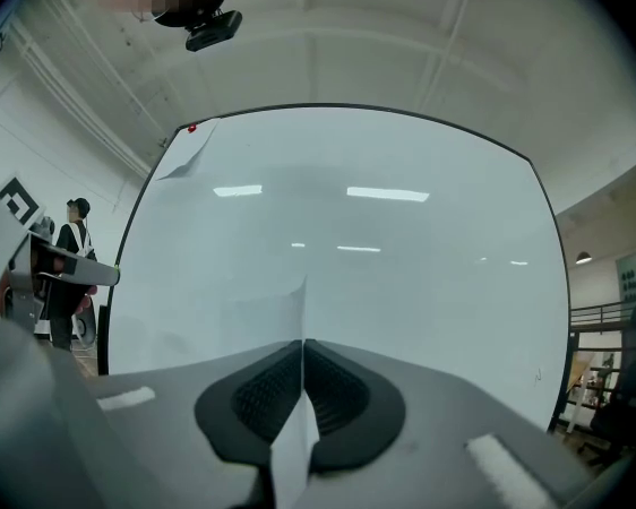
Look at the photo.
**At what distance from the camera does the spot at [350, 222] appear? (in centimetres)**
Maybe 25.8 centimetres.

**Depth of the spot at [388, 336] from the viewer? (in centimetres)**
Depth: 21.1 centimetres.

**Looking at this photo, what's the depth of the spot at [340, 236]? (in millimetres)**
Approximately 251 millimetres.

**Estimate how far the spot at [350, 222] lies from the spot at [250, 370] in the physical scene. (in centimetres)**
roughly 23.1 centimetres

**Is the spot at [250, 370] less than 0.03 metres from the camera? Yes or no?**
no

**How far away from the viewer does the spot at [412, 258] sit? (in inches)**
Estimated at 9.5 inches.

